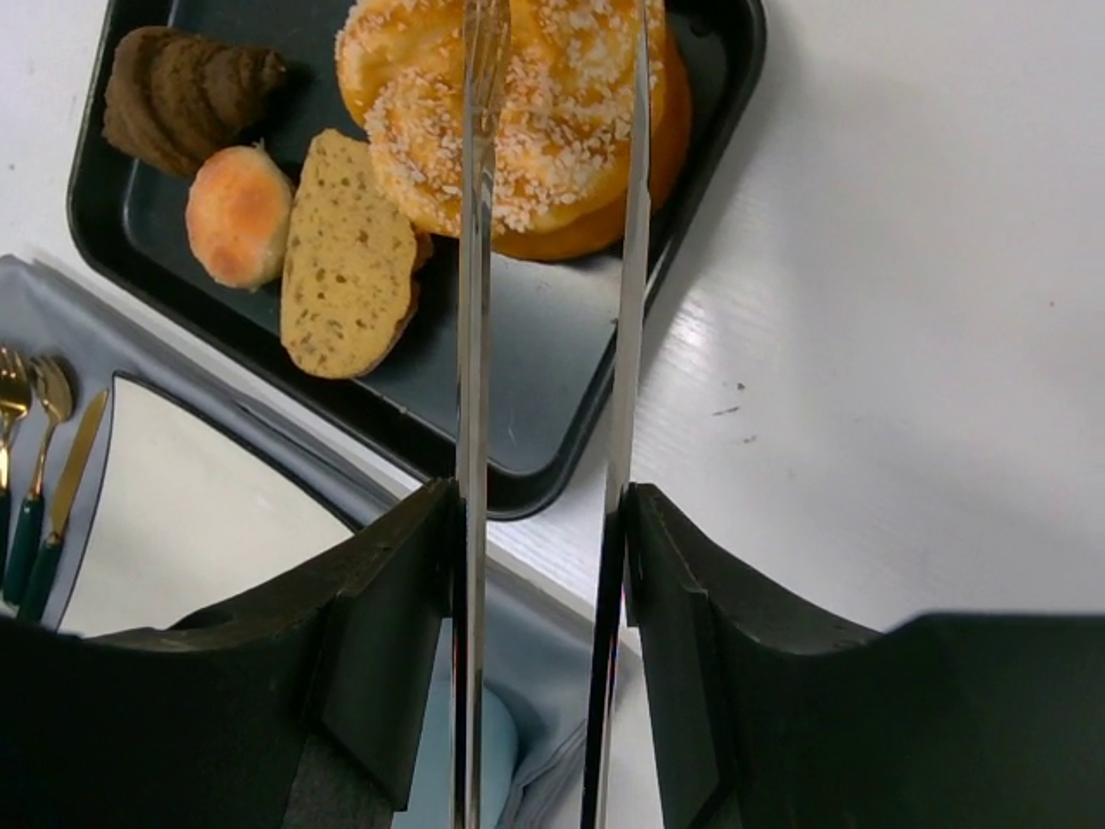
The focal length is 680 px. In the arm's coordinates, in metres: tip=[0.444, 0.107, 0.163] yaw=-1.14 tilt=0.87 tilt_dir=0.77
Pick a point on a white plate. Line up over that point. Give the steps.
White plate: pixel (197, 522)
Where the gripper would land: (686, 432)
Gap right in the image ≈ -0.274 m
Gap up in the image ≈ -0.060 m
Image right, in the arm's axes = (cos(yaw), sin(yaw)) = (cos(-1.14), sin(-1.14)) = (0.418, -0.909)
Image up, in the arm's axes = (-sin(yaw), cos(yaw)) = (0.909, 0.418)
Move = gap right * image right + gap up * image up = -0.274 * (0.418, -0.909) + (-0.060) * (0.909, 0.418) = (-0.169, 0.224) m
Target = tip + move = (0.444, 0.107) + (-0.169, 0.224) = (0.275, 0.331) m
Length of the move = sqrt((-0.169)^2 + 0.224^2) = 0.281 m
Lined up before the move (within 0.02 m)? 0.281 >= 0.02, so no
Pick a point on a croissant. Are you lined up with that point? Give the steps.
Croissant: pixel (185, 94)
Where the gripper would land: (686, 432)
Gap right in the image ≈ -0.232 m
Gap up in the image ≈ 0.157 m
Image right, in the arm's axes = (cos(yaw), sin(yaw)) = (cos(-1.14), sin(-1.14)) = (0.418, -0.909)
Image up, in the arm's axes = (-sin(yaw), cos(yaw)) = (0.909, 0.418)
Move = gap right * image right + gap up * image up = -0.232 * (0.418, -0.909) + 0.157 * (0.909, 0.418) = (0.046, 0.277) m
Target = tip + move = (0.444, 0.107) + (0.046, 0.277) = (0.490, 0.384) m
Length of the move = sqrt(0.046^2 + 0.277^2) = 0.281 m
Lined up (within 0.02 m)? 0.281 >= 0.02, so no
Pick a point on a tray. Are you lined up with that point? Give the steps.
Tray: pixel (555, 311)
Where the gripper would land: (686, 432)
Gap right in the image ≈ -0.059 m
Gap up in the image ≈ 0.052 m
Image right, in the arm's axes = (cos(yaw), sin(yaw)) = (cos(-1.14), sin(-1.14)) = (0.418, -0.909)
Image up, in the arm's axes = (-sin(yaw), cos(yaw)) = (0.909, 0.418)
Move = gap right * image right + gap up * image up = -0.059 * (0.418, -0.909) + 0.052 * (0.909, 0.418) = (0.023, 0.075) m
Target = tip + move = (0.444, 0.107) + (0.023, 0.075) = (0.467, 0.182) m
Length of the move = sqrt(0.023^2 + 0.075^2) = 0.078 m
Lined up (within 0.02 m)? 0.078 >= 0.02, so no
